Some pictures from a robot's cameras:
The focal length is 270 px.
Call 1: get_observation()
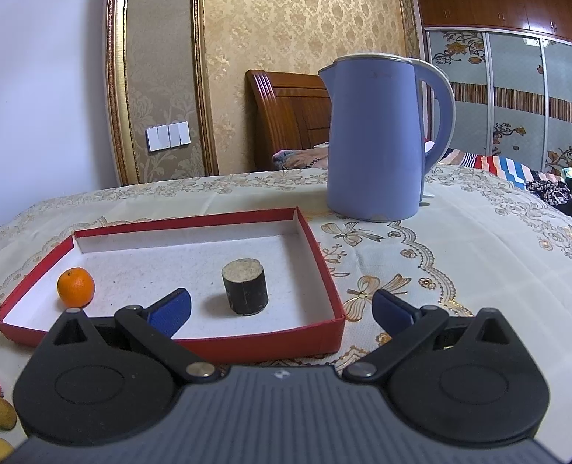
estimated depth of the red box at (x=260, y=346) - 158 millimetres.
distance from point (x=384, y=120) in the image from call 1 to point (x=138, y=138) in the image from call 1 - 878 millimetres.
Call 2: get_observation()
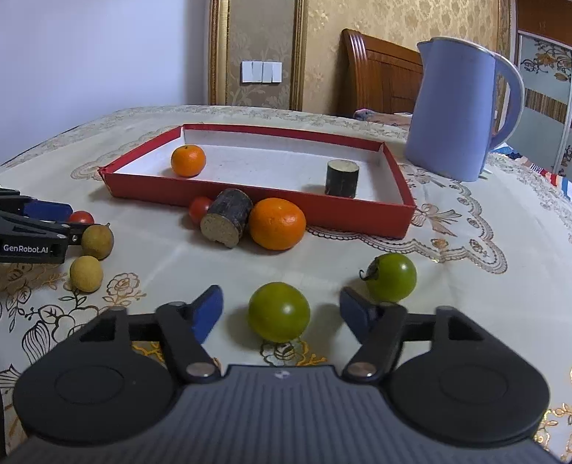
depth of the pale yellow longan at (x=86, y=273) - 148 millimetres.
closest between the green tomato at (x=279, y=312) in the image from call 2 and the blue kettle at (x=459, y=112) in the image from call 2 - The green tomato.
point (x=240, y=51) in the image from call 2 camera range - 891 millimetres.
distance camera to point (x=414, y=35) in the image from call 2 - 1213 millimetres.
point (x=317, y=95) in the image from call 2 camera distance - 1179 millimetres.
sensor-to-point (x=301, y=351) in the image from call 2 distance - 139 millimetres.
